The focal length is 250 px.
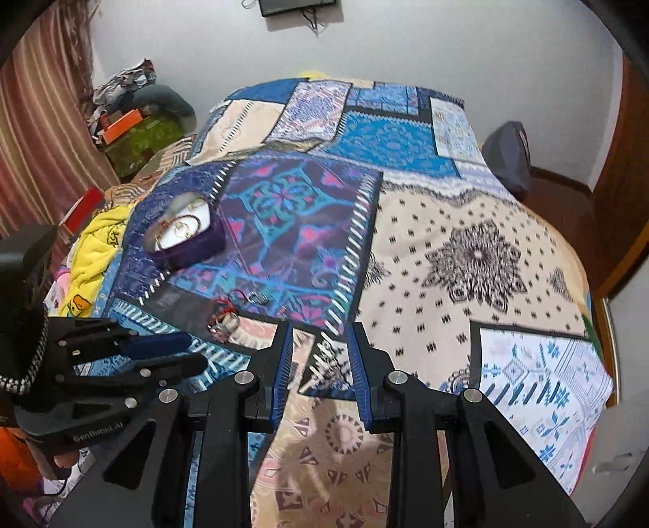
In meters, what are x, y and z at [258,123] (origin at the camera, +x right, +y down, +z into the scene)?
(-0.154, -0.387, 0.579)

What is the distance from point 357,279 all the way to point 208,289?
14.7 cm

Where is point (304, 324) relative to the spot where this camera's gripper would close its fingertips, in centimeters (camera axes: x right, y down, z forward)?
(-1.1, 1.0, 7.7)

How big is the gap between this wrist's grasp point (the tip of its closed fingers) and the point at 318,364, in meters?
0.070

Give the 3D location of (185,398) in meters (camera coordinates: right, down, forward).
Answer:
(-0.045, 0.044, 0.068)

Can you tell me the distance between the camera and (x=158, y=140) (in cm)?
127.5

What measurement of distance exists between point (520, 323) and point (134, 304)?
1.177 ft

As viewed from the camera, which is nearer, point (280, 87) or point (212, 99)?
point (280, 87)

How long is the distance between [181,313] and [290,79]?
0.788 metres

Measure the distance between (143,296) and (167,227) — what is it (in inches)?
3.63

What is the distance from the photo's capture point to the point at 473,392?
0.207ft

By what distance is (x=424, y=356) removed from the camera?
0.139 metres

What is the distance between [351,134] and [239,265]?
0.437 m

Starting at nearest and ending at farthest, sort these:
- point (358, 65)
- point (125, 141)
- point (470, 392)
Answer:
point (470, 392), point (358, 65), point (125, 141)

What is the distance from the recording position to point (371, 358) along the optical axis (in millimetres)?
91

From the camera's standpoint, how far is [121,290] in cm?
24.6

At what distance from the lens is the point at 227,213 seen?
293mm

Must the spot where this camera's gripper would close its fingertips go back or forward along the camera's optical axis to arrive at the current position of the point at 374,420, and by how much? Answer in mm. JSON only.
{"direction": "back", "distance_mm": 64}

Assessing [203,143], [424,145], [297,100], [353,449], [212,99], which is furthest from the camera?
[212,99]

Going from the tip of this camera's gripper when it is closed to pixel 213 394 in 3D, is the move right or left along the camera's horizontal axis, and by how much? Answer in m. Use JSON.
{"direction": "left", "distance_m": 0.034}

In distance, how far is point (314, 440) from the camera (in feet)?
0.485

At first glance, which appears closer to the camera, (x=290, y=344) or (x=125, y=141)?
(x=290, y=344)

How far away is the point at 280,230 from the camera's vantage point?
0.263 meters

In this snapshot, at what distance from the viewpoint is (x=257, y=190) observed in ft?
0.949

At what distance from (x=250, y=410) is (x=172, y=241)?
251mm

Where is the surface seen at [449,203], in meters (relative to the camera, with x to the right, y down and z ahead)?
(0.156, -0.076, 0.258)
